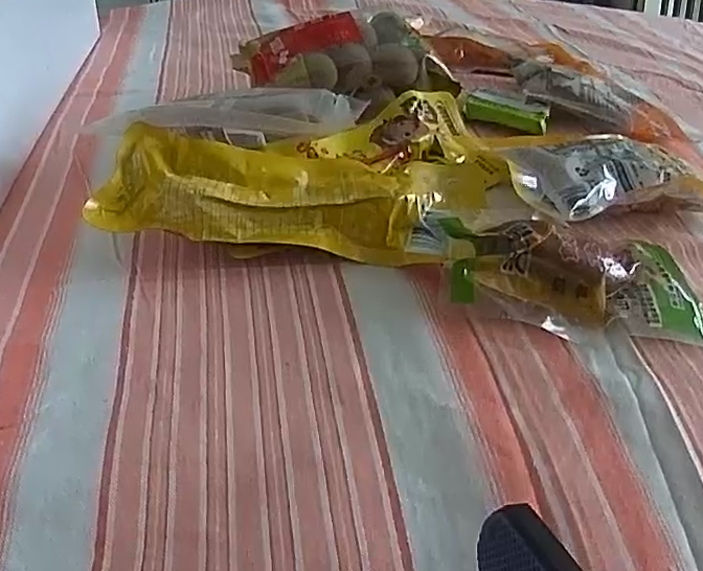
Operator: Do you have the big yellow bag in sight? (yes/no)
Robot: Yes
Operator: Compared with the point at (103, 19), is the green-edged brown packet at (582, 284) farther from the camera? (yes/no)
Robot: No
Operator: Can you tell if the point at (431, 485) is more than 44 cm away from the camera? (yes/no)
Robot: No
